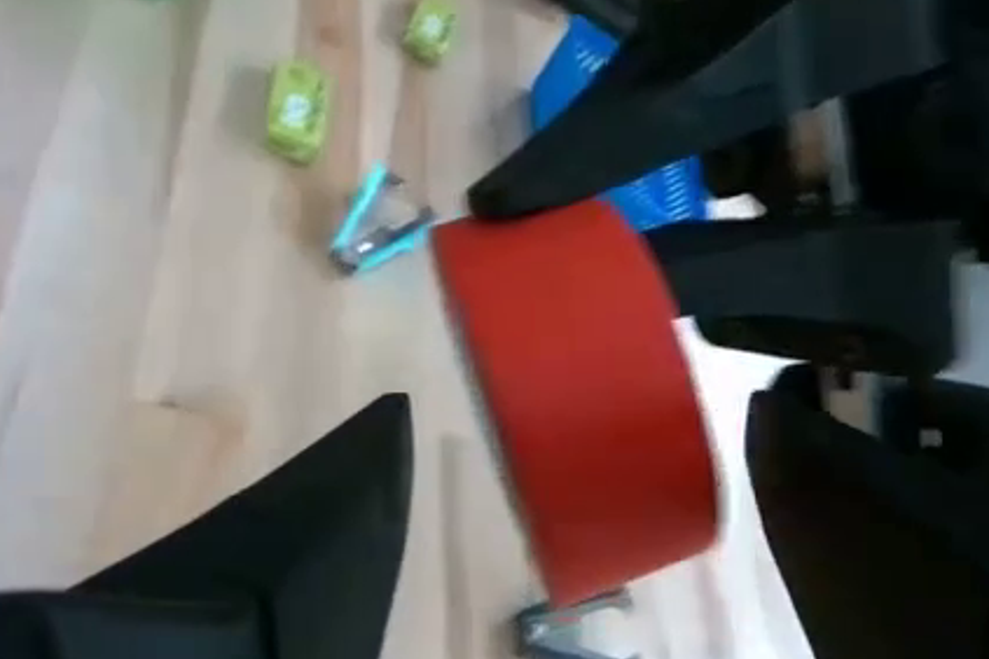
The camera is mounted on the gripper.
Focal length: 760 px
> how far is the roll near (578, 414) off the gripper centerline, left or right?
Left by 0.4 cm.
